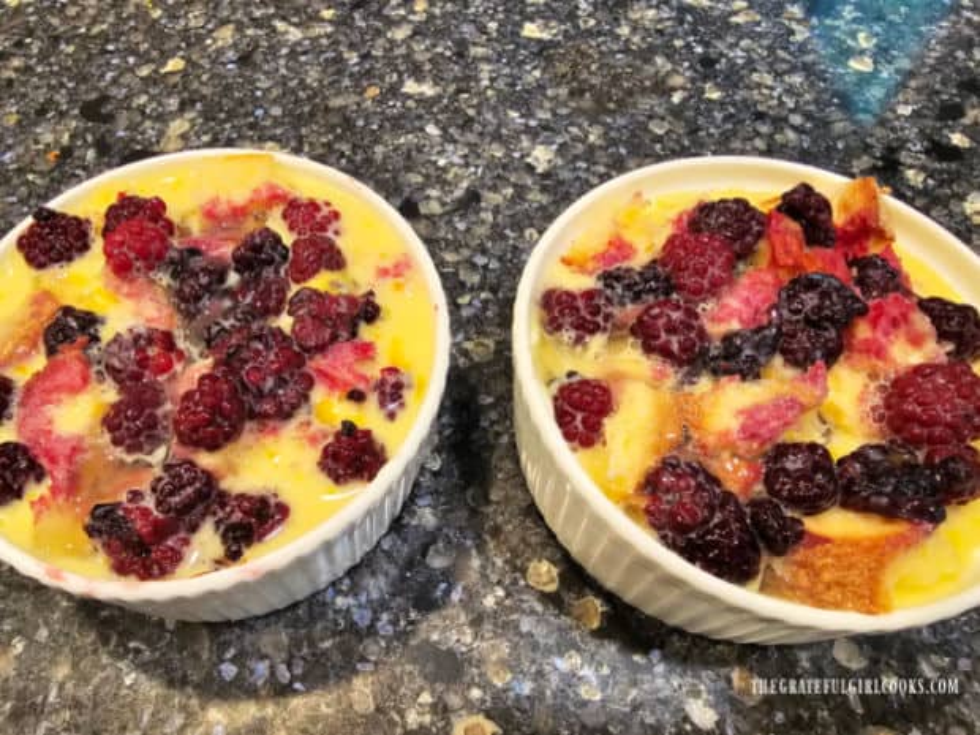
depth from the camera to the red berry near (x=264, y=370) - 32.3 centimetres
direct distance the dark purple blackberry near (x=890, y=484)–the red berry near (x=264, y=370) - 14.6 centimetres
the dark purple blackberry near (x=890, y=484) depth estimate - 30.4 centimetres
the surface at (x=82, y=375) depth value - 32.7 centimetres
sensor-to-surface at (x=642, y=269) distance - 34.2 centimetres
